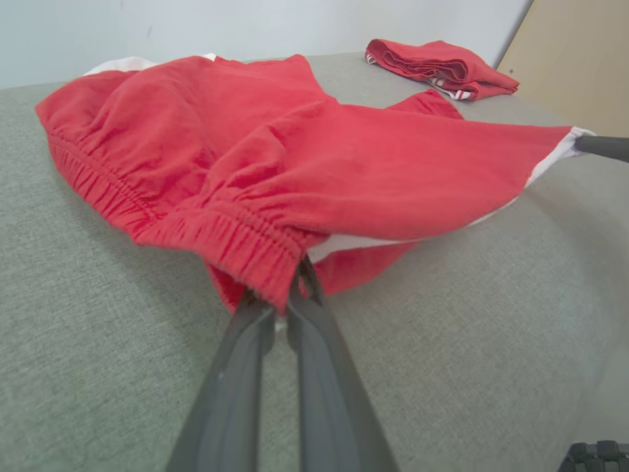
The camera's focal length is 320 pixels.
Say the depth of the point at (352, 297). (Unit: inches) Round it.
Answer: The depth is 7 in.
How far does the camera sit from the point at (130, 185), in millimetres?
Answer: Close to 147 mm.
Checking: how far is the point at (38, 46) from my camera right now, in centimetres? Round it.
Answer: Its depth is about 36 cm.
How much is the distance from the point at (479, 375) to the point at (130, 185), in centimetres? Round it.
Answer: My estimate is 20 cm.
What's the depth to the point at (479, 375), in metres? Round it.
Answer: 0.17 m or so.
